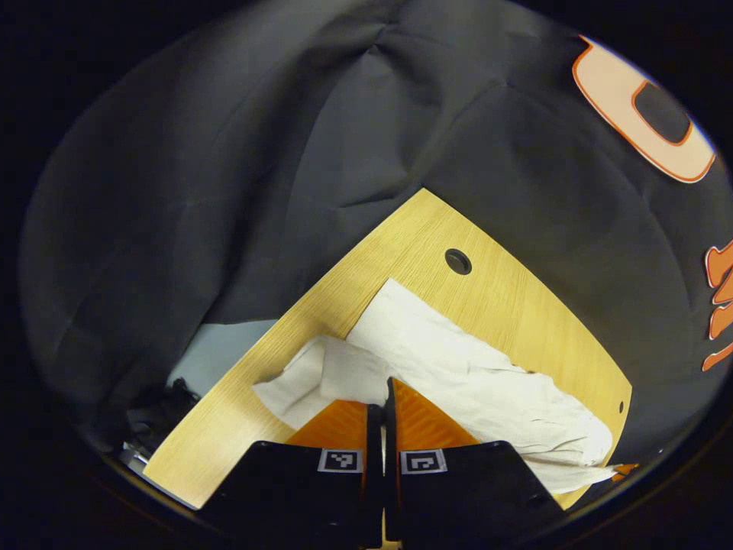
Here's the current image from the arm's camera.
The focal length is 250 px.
<question>How far into the scene is the surface at column 185, row 272, counting from the camera, in m?</question>
<answer>0.421 m</answer>
<question>Give me the range from the camera to the surface at column 401, row 302. I need it in m.</question>
<answer>0.311 m</answer>
<question>Estimate how far from the lens the surface at column 306, row 160 is. I need it in m.</question>
<answer>0.341 m</answer>
<question>i need the depth for the surface at column 406, row 373
I need it in m.</question>
<answer>0.261 m</answer>
<question>Depth check: which is nearer the camera, the surface at column 445, row 208 or the surface at column 534, row 227?</question>
<answer>the surface at column 534, row 227</answer>
<question>Along the viewing direction, how far away is the surface at column 289, row 208, in m?</question>
<answer>0.411 m</answer>
<question>What's the straight distance from the surface at column 445, row 208 over to the surface at column 289, row 208, in m?</question>
<answer>0.306 m</answer>
